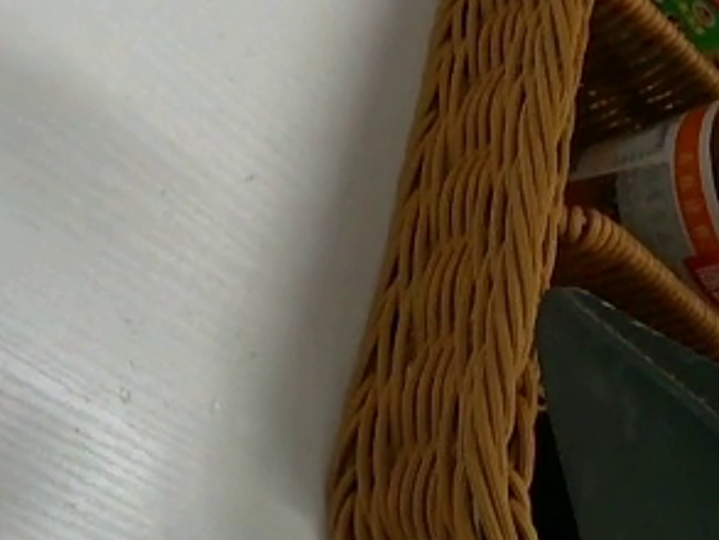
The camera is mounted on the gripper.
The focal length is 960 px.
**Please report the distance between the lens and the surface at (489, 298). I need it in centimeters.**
22.4 cm.

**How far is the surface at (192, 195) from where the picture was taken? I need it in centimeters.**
23.8 cm.

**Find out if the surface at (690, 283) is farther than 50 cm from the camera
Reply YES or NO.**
NO.

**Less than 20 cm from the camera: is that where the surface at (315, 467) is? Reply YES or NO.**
NO.

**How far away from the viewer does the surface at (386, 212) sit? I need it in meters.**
0.283 m.

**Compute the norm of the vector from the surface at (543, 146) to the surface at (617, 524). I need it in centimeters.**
13.0 cm.

